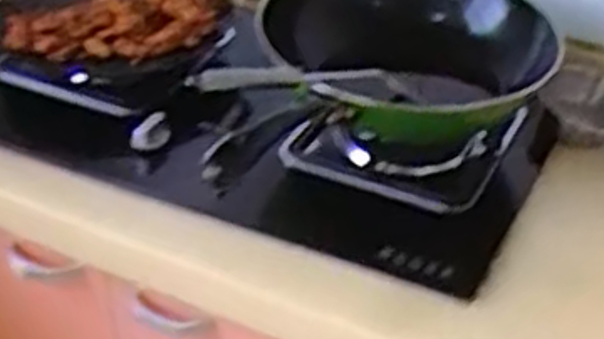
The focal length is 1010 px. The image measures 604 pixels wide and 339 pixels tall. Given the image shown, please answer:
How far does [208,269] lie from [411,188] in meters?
0.25

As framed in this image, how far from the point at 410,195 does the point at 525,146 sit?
0.20 meters

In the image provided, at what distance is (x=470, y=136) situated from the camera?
109.8 cm

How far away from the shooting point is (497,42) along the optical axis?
3.823ft

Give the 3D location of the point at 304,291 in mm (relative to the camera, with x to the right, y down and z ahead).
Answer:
(3, 123, 1026)

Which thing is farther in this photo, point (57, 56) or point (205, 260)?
point (57, 56)

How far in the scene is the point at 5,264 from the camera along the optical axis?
3.921ft

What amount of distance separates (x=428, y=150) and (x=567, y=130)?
0.22m

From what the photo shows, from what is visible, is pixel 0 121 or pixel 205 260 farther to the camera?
pixel 0 121

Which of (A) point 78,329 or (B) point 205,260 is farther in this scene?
(A) point 78,329

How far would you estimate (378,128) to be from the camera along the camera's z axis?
3.371ft

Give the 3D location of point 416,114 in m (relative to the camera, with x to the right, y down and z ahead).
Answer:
(0.115, -0.055, 1.012)

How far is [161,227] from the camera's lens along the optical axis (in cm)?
106.5

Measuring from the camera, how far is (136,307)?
113.4 cm

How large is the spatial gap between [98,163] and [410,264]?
39.9 centimetres

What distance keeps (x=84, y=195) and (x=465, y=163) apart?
0.42 m

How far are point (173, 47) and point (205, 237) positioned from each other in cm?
27.8

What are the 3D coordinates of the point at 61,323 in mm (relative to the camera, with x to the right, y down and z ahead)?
(-290, 186, 1236)

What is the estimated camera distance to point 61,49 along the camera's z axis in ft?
3.92

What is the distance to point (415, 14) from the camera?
116.3cm

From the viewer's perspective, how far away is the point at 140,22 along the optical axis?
120.9 cm
